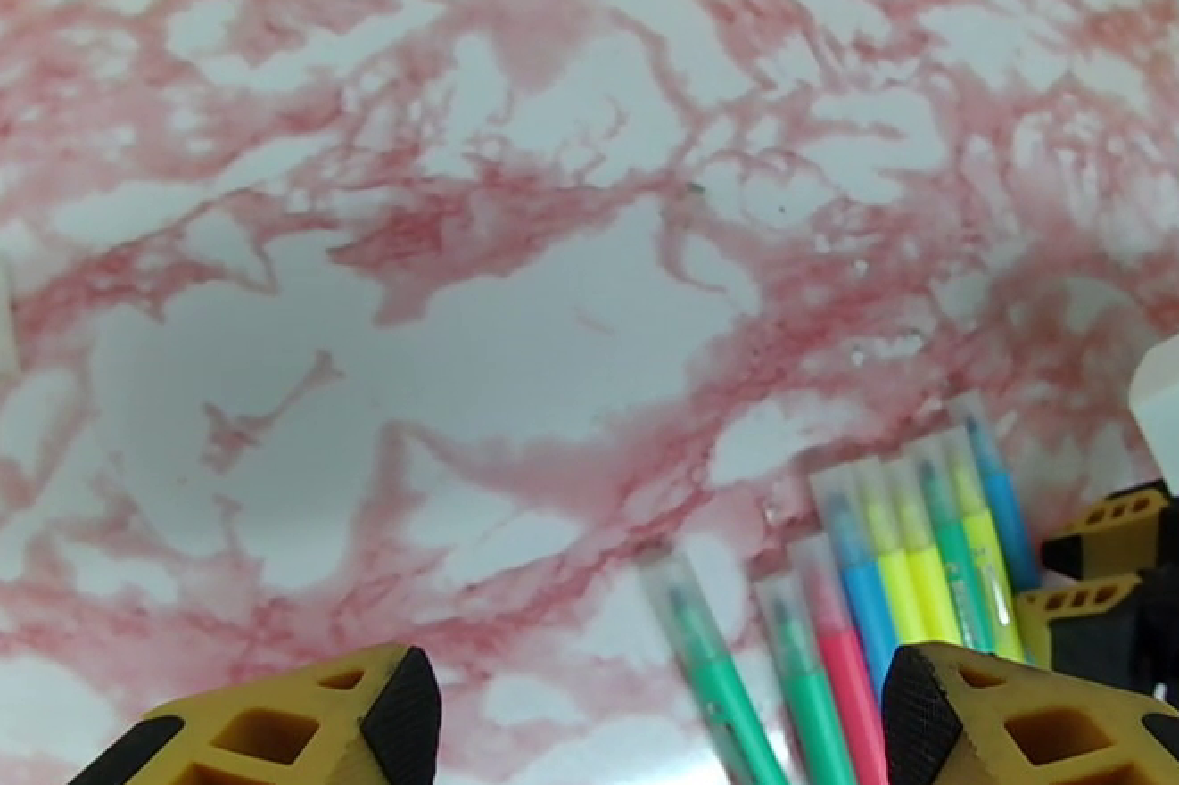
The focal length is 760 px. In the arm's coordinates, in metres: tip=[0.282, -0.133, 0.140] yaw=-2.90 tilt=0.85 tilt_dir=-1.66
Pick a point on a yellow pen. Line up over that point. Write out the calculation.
Yellow pen: pixel (923, 555)
Spot straight below the gripper: (505, 609)
Offset right in the picture ≈ 0.148 m
Offset up in the picture ≈ 0.015 m
Picture right, in the arm's axes = (cos(yaw), sin(yaw)) = (cos(-2.90), sin(-2.90)) = (-0.971, -0.239)
Picture up, in the arm's axes = (-sin(yaw), cos(yaw)) = (0.239, -0.971)
Move = offset right * picture right + offset up * picture up = 0.148 * (-0.971, -0.239) + 0.015 * (0.239, -0.971) = (-0.140, -0.050) m
Target = tip + move = (0.282, -0.133) + (-0.140, -0.050) = (0.142, -0.183) m
Distance to move = sqrt((-0.140)^2 + (-0.050)^2) = 0.149 m
Lined up to begin with (within 0.02 m)? 0.149 >= 0.02, so no
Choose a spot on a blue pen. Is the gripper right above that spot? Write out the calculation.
Blue pen: pixel (833, 487)
Spot straight below the gripper: (505, 609)
Offset right in the picture ≈ 0.108 m
Offset up in the picture ≈ 0.040 m
Picture right, in the arm's axes = (cos(yaw), sin(yaw)) = (cos(-2.90), sin(-2.90)) = (-0.971, -0.239)
Picture up, in the arm's axes = (-sin(yaw), cos(yaw)) = (0.239, -0.971)
Move = offset right * picture right + offset up * picture up = 0.108 * (-0.971, -0.239) + 0.040 * (0.239, -0.971) = (-0.095, -0.065) m
Target = tip + move = (0.282, -0.133) + (-0.095, -0.065) = (0.187, -0.198) m
Distance to move = sqrt((-0.095)^2 + (-0.065)^2) = 0.115 m
Lined up (within 0.02 m)? 0.115 >= 0.02, so no
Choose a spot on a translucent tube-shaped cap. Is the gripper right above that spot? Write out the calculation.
Translucent tube-shaped cap: pixel (814, 559)
Spot straight below the gripper: (505, 609)
Offset right in the picture ≈ 0.102 m
Offset up in the picture ≈ 0.016 m
Picture right, in the arm's axes = (cos(yaw), sin(yaw)) = (cos(-2.90), sin(-2.90)) = (-0.971, -0.239)
Picture up, in the arm's axes = (-sin(yaw), cos(yaw)) = (0.239, -0.971)
Move = offset right * picture right + offset up * picture up = 0.102 * (-0.971, -0.239) + 0.016 * (0.239, -0.971) = (-0.095, -0.040) m
Target = tip + move = (0.282, -0.133) + (-0.095, -0.040) = (0.187, -0.173) m
Distance to move = sqrt((-0.095)^2 + (-0.040)^2) = 0.103 m
Lined up (within 0.02 m)? 0.103 >= 0.02, so no
